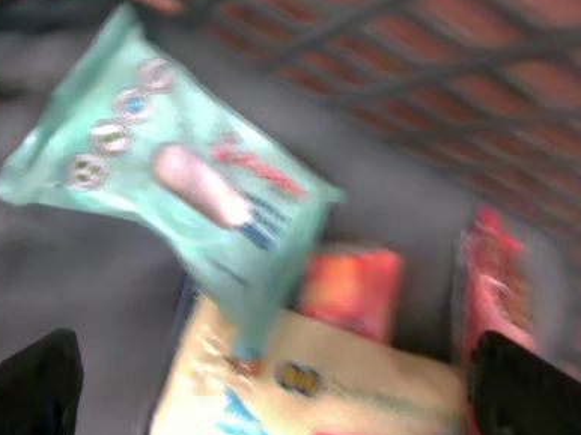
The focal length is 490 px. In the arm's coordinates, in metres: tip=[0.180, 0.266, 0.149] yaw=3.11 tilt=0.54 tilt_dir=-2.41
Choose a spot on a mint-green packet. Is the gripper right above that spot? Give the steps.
Mint-green packet: pixel (164, 185)
Where the gripper would land: (150, 234)
Gap right in the picture ≈ 0.001 m
Gap up in the picture ≈ 0.024 m
Picture right, in the arm's axes = (cos(yaw), sin(yaw)) = (cos(3.11), sin(3.11)) = (-1.000, 0.032)
Picture up, in the arm's axes = (-sin(yaw), cos(yaw)) = (-0.032, -1.000)
Move = gap right · picture right + gap up · picture up = 0.001 · (-1.000, 0.032) + 0.024 · (-0.032, -1.000) = (-0.002, -0.024) m
New position = tip + move = (0.180, 0.266) + (-0.002, -0.024) = (0.178, 0.242) m
Distance to move = √((-0.002)² + (-0.024)²) = 0.024 m
Lined up (within 0.02 m)? 0.024 ≥ 0.02, so no
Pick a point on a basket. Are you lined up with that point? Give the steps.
Basket: pixel (464, 20)
Where the gripper would land: (150, 234)
Gap right in the picture ≈ 0.071 m
Gap up in the picture ≈ 0.077 m
Picture right, in the arm's axes = (cos(yaw), sin(yaw)) = (cos(3.11), sin(3.11)) = (-1.000, 0.032)
Picture up, in the arm's axes = (-sin(yaw), cos(yaw)) = (-0.032, -1.000)
Move = gap right · picture right + gap up · picture up = 0.071 · (-1.000, 0.032) + 0.077 · (-0.032, -1.000) = (-0.073, -0.075) m
New position = tip + move = (0.180, 0.266) + (-0.073, -0.075) = (0.107, 0.191) m
Distance to move = √((-0.073)² + (-0.075)²) = 0.105 m
Lined up (within 0.02 m)? 0.105 ≥ 0.02, so no
